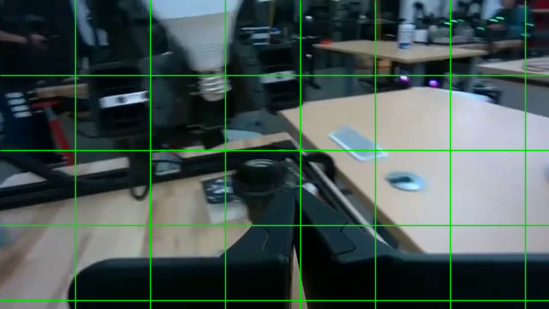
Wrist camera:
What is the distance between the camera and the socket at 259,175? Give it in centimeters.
22.0
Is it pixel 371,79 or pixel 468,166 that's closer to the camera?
pixel 468,166
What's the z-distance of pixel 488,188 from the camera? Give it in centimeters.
53.8
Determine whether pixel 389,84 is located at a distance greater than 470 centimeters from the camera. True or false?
False
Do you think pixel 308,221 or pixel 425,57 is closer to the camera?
pixel 308,221
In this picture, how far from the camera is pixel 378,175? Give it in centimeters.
60.6
